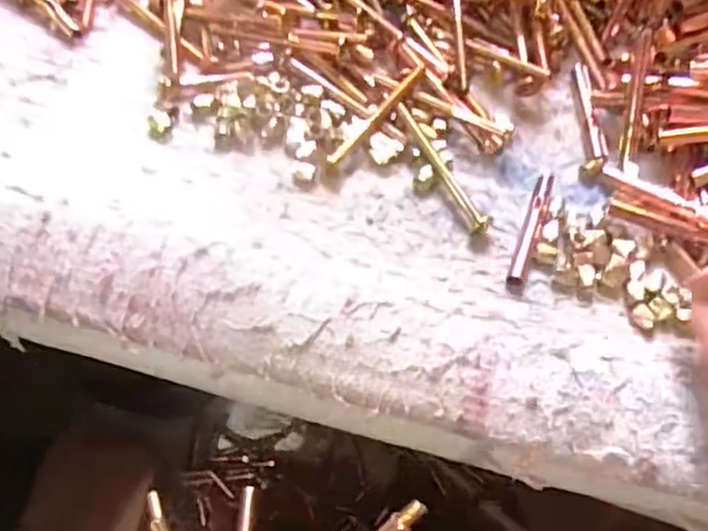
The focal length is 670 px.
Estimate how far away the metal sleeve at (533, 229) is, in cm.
28.7
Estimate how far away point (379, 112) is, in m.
0.298
